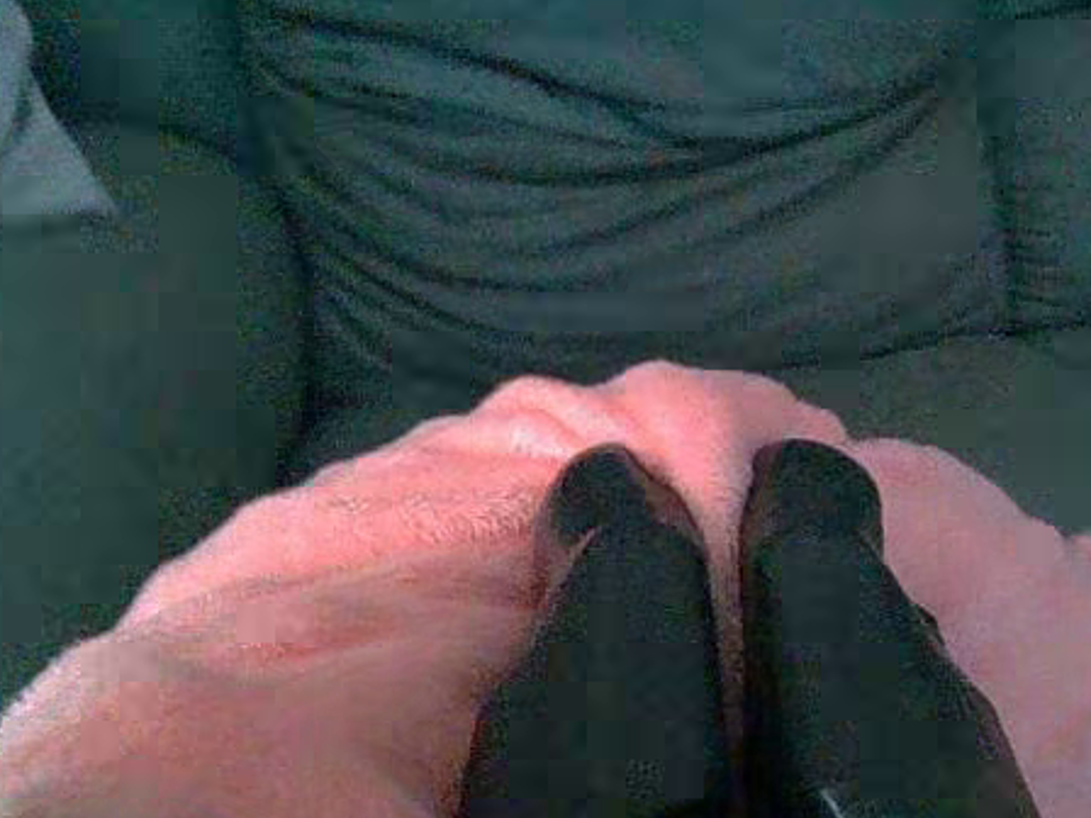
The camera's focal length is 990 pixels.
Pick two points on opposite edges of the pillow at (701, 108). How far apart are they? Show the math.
True size ≈ 47.2 cm
Edges: (264, 131), (972, 95)
Apparent size = √((972 - 264)² + (131 - 95)²) = 709 px
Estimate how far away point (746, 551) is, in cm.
8.2
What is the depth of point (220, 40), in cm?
59.8
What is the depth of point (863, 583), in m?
0.071
